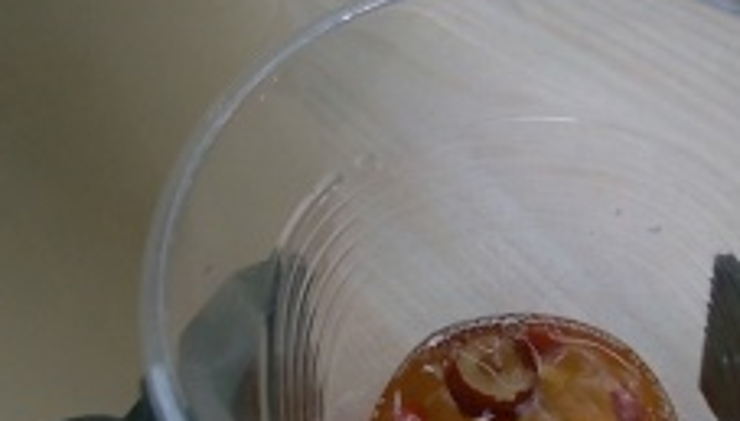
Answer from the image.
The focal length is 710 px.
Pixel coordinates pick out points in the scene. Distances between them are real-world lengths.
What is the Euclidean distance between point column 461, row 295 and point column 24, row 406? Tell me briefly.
About 8.9 centimeters.
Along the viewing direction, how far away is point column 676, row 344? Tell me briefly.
Estimated at 14.8 centimeters.
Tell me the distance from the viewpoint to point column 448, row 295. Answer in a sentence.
I'd estimate 16.1 centimeters.
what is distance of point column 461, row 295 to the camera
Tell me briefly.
Around 16.1 centimeters.
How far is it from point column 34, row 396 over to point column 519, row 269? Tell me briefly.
approx 10.1 centimeters
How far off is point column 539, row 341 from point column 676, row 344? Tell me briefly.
Just about 4.7 centimeters.
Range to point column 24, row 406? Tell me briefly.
13.3 centimeters from the camera.
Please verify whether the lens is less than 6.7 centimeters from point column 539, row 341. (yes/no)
No
